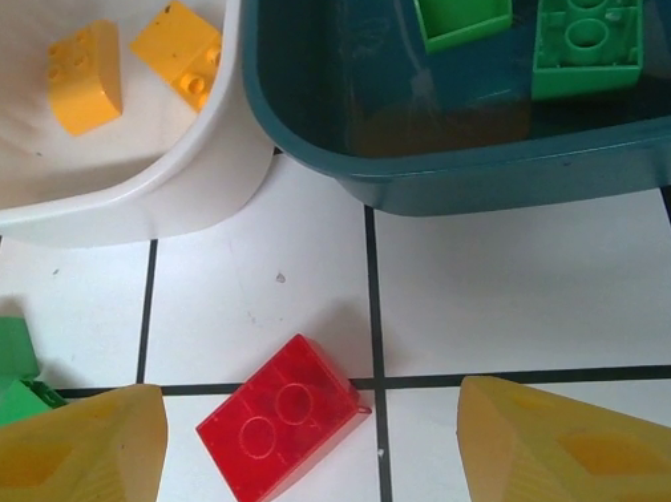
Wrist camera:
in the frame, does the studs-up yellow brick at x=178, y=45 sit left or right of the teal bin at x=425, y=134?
left
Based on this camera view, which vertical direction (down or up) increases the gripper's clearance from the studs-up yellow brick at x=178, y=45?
down
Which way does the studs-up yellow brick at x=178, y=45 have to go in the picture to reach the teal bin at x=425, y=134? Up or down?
down
